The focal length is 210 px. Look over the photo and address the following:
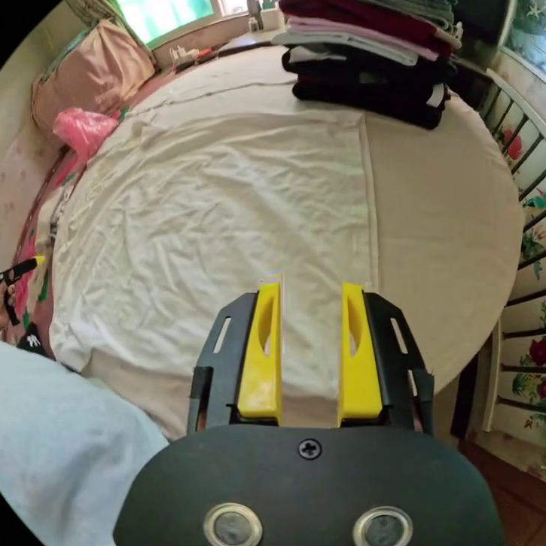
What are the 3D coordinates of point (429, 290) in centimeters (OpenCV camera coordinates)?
(20.6, 2.0, 22.8)

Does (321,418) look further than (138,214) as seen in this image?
No

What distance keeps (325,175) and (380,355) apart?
0.315 m

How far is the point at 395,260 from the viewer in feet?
0.824

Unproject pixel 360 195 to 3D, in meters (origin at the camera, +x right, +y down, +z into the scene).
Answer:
(0.128, -0.120, 0.291)

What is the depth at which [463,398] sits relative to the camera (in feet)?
2.210

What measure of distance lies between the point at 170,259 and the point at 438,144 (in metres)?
0.554

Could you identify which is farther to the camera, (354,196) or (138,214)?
(138,214)

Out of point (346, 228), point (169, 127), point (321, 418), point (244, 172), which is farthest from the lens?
point (169, 127)

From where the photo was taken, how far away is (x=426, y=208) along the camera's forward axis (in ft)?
0.866

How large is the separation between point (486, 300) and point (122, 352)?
0.586 metres

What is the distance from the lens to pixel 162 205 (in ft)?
1.228

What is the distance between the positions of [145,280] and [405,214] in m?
0.427

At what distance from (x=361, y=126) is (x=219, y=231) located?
342 millimetres

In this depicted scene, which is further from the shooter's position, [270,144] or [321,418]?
[270,144]

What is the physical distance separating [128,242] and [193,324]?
0.232m

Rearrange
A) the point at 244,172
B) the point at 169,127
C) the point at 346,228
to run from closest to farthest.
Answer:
the point at 346,228
the point at 244,172
the point at 169,127

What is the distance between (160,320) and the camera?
0.299 meters

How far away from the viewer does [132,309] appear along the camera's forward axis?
1.049 feet

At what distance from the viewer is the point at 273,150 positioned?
36.0 cm

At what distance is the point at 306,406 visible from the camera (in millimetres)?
221

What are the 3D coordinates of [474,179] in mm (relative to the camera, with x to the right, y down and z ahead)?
(372, -192, 261)

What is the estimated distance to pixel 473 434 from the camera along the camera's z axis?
1.648 feet
